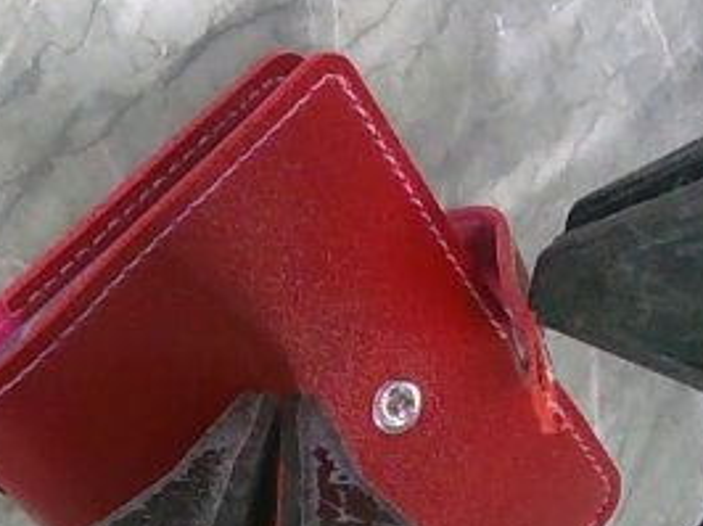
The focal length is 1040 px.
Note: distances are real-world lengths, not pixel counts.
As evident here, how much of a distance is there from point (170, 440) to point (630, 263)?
0.07 meters

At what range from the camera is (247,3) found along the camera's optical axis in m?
0.16

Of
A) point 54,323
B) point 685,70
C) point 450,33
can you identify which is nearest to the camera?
point 54,323

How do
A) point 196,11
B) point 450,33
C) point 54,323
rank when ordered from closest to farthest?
point 54,323, point 196,11, point 450,33

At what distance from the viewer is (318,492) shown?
4.04 inches

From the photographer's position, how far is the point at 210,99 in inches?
6.11

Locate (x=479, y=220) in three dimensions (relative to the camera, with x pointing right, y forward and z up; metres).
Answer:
(0.021, 0.172, 0.007)

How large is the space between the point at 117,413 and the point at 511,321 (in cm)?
6.7

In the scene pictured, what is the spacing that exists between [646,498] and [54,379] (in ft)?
0.50

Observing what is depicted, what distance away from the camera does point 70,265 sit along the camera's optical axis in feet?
0.47

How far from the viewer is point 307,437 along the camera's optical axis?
12.0 cm

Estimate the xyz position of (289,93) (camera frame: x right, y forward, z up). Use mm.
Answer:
(-9, 144, 23)

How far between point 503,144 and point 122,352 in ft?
0.28

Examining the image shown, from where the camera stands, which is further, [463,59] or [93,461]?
[463,59]

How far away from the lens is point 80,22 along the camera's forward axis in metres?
0.14

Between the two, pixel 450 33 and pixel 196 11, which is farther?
pixel 450 33

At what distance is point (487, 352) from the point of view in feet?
0.56

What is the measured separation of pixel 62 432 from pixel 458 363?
65 mm

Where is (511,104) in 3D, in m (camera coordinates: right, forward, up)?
(0.029, 0.189, 0.029)

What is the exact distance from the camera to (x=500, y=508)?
0.18 m

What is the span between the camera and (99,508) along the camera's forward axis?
0.455 ft

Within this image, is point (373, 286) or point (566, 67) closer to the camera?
point (373, 286)

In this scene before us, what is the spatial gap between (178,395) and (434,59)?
0.244 ft
